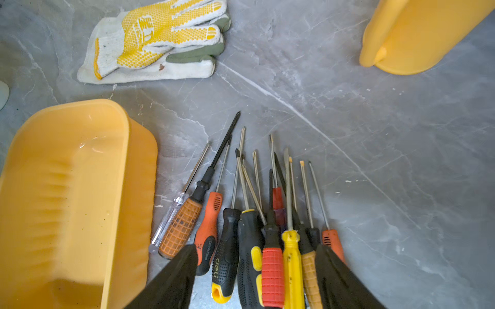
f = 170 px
TCP lateral offset to the glove at pixel [133, 41] (cm; positive means right): -19
the glove at pixel [133, 41] height off gripper centerline, wrist view (cm; use signs: + is down): -12
closer to TCP (the screwdriver at pixel [178, 234]/the yellow watering can): screwdriver
